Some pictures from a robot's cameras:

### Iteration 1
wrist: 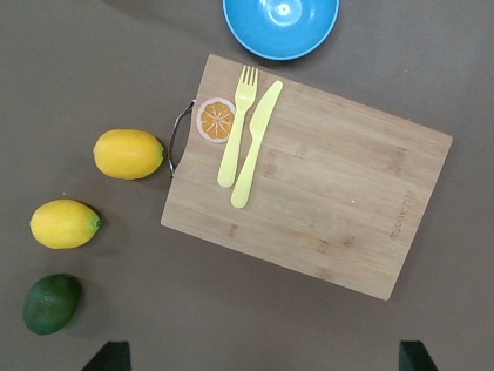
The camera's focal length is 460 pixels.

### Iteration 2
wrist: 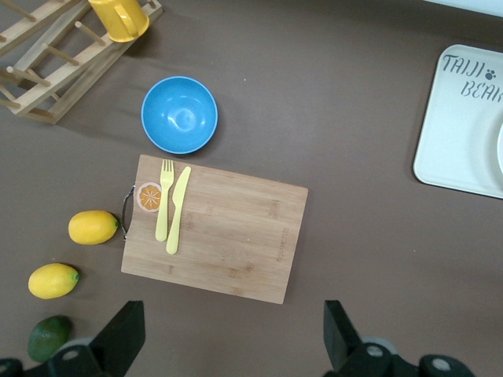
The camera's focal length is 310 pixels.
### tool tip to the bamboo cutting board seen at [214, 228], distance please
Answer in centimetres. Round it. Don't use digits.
Forty-three centimetres

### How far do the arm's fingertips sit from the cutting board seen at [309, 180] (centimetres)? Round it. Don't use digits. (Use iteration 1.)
Forty-four centimetres

